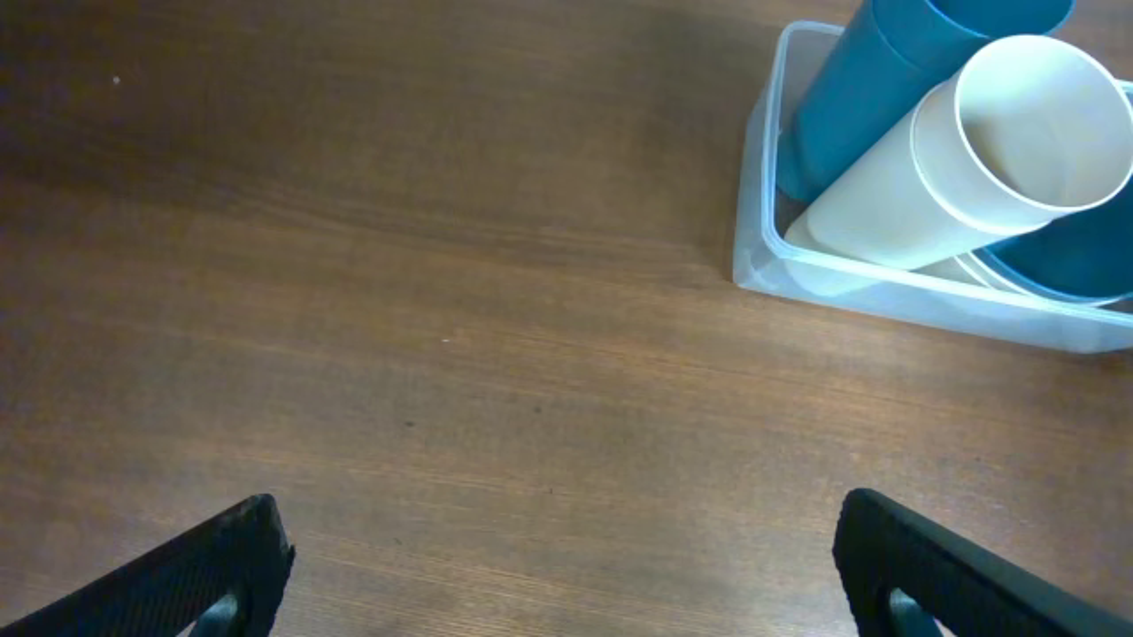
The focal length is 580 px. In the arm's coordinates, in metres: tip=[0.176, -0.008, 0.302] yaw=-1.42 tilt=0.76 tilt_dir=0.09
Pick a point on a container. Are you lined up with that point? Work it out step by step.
Container: at (910, 298)
Where the gripper would land if lowered vertically: (535, 504)
Error right in the picture: about 0.254 m
Error up in the picture: about 0.139 m
Picture right, in the arm's axes = (cos(yaw), sin(yaw)) = (cos(-1.42), sin(-1.42)) = (0.150, -0.989)
Picture up, in the arm's axes = (-sin(yaw), cos(yaw)) = (0.989, 0.150)
Move = error right * picture right + error up * picture up = 0.254 * (0.150, -0.989) + 0.139 * (0.989, 0.150) = (0.176, -0.230) m
New position = tip + move = (0.176, -0.008) + (0.176, -0.230) = (0.352, -0.238) m
Distance to move = sqrt(0.176^2 + (-0.230)^2) = 0.290 m
Lined up (within 0.02 m)? 0.290 >= 0.02, so no
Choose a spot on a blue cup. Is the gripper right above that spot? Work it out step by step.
Blue cup: at (910, 41)
Where the gripper would land if lowered vertically: (535, 504)
Error right in the picture: about 0.189 m
Error up in the picture: about 0.236 m
Picture right, in the arm's axes = (cos(yaw), sin(yaw)) = (cos(-1.42), sin(-1.42)) = (0.150, -0.989)
Picture up, in the arm's axes = (-sin(yaw), cos(yaw)) = (0.989, 0.150)
Move = error right * picture right + error up * picture up = 0.189 * (0.150, -0.989) + 0.236 * (0.989, 0.150) = (0.262, -0.152) m
New position = tip + move = (0.176, -0.008) + (0.262, -0.152) = (0.438, -0.160) m
Distance to move = sqrt(0.262^2 + (-0.152)^2) = 0.303 m
Lined up (within 0.02 m)? 0.303 >= 0.02, so no
